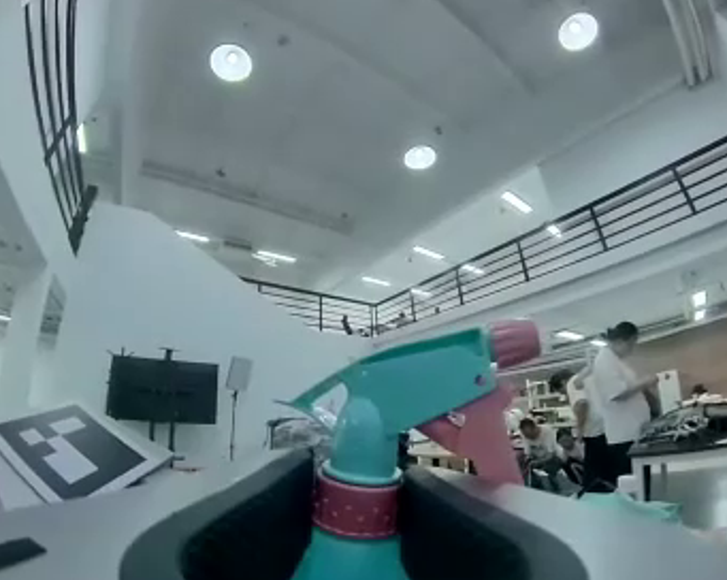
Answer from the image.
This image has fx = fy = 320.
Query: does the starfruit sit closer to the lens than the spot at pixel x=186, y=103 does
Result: not visible
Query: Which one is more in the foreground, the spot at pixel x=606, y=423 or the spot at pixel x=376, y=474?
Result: the spot at pixel x=376, y=474
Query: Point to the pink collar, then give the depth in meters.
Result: x=354, y=500, 0.1 m
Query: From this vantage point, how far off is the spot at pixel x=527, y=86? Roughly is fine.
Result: approximately 3.5 m
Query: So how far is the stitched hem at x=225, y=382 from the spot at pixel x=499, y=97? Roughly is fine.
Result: not visible
